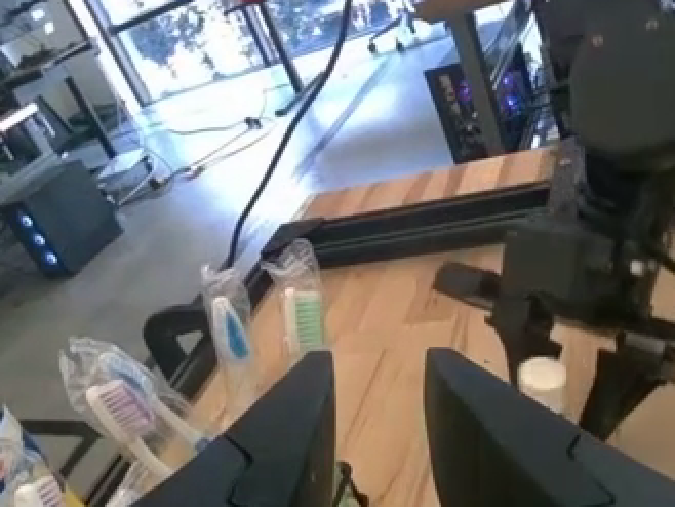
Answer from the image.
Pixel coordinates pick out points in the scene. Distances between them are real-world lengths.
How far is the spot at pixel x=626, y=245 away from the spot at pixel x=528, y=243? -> The distance is about 4.6 cm.
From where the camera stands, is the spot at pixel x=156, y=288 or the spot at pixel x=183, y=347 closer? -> The spot at pixel x=183, y=347, it seems.
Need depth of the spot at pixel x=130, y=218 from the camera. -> It's about 389.7 cm away.
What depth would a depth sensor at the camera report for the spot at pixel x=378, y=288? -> Depth: 63.4 cm.
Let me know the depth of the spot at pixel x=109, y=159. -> It's roughly 447.8 cm from the lens.
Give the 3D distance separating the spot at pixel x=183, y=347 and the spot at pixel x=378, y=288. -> I'd say 20.4 cm.
